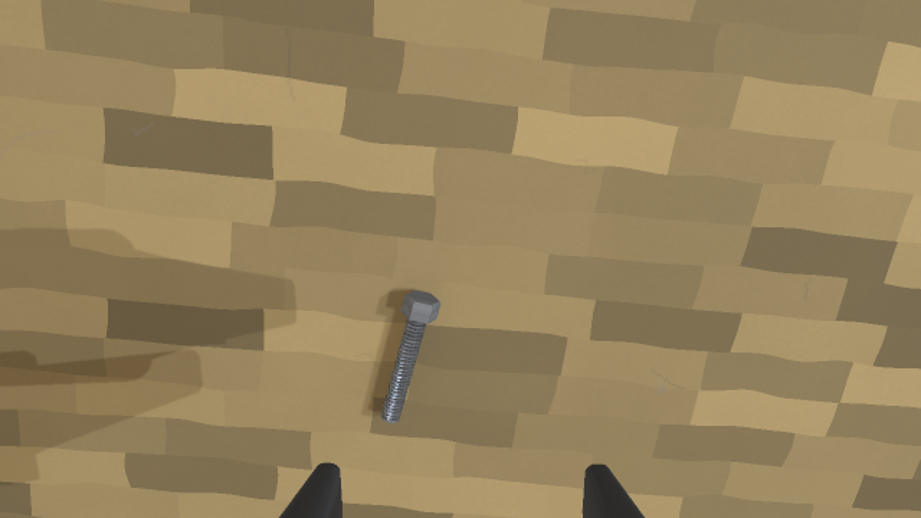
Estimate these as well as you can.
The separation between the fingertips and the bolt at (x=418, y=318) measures 54 mm.
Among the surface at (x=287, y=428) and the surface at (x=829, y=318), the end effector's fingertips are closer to the surface at (x=287, y=428).
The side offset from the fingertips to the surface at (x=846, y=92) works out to 69 mm right.
